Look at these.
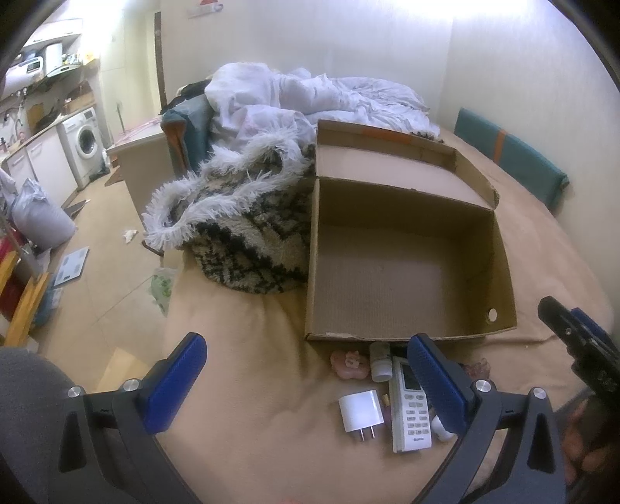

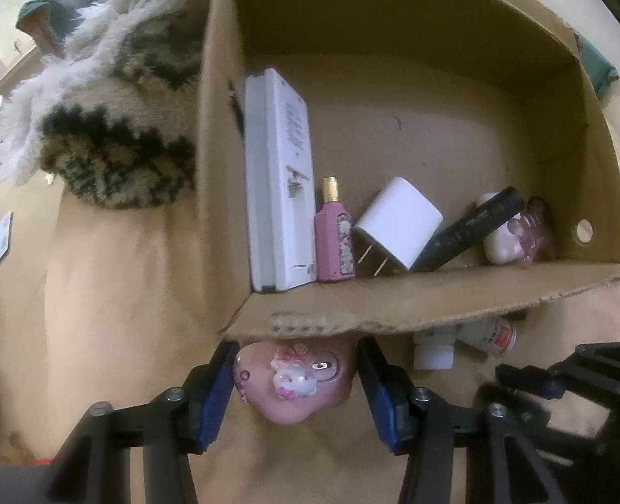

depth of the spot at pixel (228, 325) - 7.2 cm
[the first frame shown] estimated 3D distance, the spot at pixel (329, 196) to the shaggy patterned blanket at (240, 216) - 12.5 cm
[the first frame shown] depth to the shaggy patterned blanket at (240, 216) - 32.3 cm
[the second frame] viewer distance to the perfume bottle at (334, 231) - 15.1 cm
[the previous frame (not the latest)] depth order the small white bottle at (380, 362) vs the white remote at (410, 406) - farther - the small white bottle
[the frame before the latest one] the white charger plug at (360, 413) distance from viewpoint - 21.6 cm
